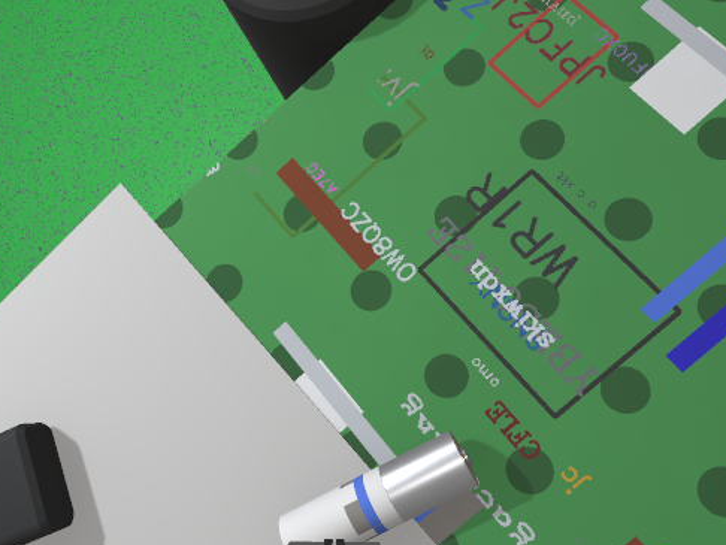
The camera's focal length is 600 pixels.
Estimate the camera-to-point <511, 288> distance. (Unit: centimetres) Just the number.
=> 23.1
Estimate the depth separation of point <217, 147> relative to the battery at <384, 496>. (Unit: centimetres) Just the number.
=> 93.1
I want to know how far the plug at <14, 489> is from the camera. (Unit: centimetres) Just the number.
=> 22.6
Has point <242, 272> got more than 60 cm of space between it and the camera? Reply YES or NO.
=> NO
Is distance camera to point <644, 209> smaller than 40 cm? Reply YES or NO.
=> YES
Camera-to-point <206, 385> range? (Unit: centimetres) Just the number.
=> 24.4
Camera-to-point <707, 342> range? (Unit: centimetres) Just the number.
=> 21.6
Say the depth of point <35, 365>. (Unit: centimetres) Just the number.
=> 25.9
